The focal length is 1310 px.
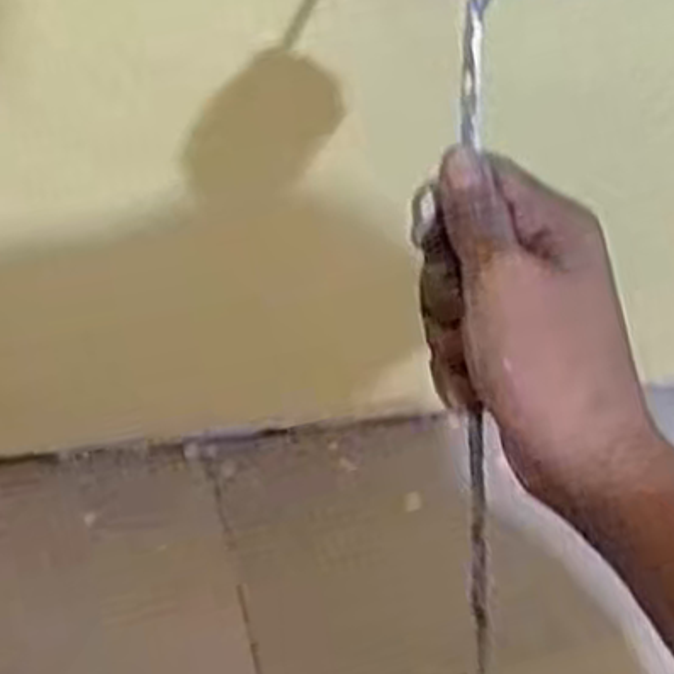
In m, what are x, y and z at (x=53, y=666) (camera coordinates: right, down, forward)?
(-0.318, 0.373, 1.536)

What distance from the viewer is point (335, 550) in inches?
58.09

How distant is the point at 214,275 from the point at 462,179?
1.587 ft

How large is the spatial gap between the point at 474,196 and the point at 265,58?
262 mm

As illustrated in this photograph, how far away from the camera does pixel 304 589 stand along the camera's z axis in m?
1.490

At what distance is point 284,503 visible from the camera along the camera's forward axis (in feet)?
4.937

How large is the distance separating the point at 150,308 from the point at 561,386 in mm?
559

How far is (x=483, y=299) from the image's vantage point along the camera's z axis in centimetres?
42.9

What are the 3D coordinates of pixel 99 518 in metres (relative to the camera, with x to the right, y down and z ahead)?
(-0.269, 0.208, 1.543)

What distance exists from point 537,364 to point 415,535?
1.042 m

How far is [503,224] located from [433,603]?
1.036m

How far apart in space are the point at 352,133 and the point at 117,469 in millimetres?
782

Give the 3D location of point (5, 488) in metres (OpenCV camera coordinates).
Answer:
(-0.377, 0.174, 1.563)

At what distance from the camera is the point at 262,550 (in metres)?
1.507

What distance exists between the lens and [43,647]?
5.053 ft

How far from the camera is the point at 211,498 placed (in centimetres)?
152.6

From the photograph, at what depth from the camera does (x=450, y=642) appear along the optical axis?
1429 mm

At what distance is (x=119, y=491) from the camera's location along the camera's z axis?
154.4 centimetres
